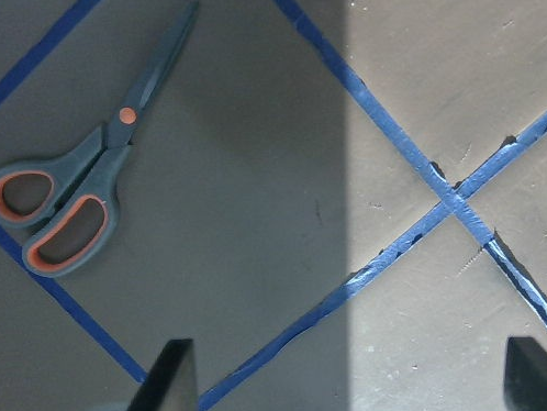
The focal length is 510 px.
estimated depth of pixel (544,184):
31.0cm
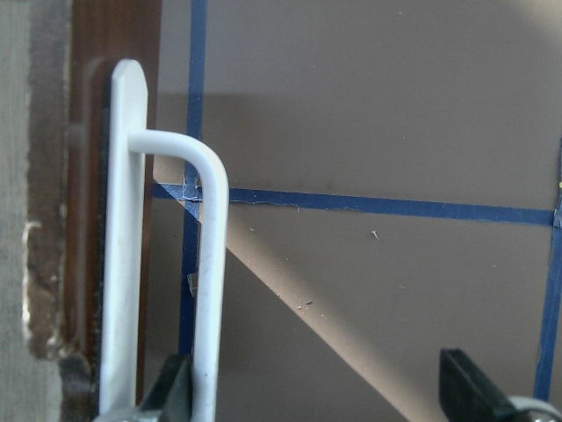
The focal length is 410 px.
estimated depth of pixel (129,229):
12.5cm
